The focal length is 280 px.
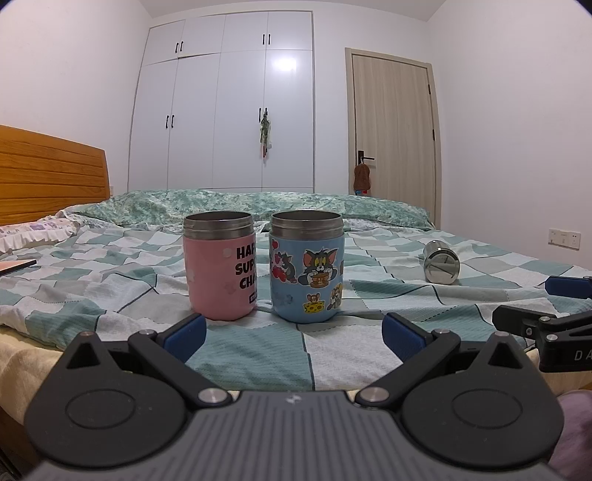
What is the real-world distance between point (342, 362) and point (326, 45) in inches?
108.88

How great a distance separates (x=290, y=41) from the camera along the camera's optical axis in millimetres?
2078

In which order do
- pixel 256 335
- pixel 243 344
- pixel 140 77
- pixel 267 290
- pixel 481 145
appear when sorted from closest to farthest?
pixel 243 344
pixel 256 335
pixel 267 290
pixel 481 145
pixel 140 77

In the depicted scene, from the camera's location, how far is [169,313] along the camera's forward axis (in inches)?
11.06

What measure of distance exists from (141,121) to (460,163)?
2941mm

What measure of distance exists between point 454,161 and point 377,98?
2.973 ft

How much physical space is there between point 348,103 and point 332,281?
7.757 feet

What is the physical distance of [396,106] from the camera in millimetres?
2221

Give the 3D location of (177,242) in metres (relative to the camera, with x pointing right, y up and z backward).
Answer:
(-0.391, 0.012, -0.846)

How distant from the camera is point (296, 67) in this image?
2.13 m

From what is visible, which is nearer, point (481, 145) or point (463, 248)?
point (463, 248)

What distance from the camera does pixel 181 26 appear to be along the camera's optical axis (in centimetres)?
197.5

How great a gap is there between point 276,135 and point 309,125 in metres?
0.30

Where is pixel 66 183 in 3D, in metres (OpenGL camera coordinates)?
(-1.455, 0.399, -1.260)

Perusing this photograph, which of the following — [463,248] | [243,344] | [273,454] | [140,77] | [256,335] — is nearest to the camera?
[273,454]

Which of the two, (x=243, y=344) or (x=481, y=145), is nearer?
(x=243, y=344)

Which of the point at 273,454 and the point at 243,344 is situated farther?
the point at 243,344

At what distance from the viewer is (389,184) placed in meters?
2.33

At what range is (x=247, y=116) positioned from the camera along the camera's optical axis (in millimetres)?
2178

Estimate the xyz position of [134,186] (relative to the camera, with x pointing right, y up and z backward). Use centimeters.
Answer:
(-151.7, 56.2, -222.1)

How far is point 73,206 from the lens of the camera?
104.0 cm

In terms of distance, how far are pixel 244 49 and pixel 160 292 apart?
2.58m

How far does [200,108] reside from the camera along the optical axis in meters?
2.14
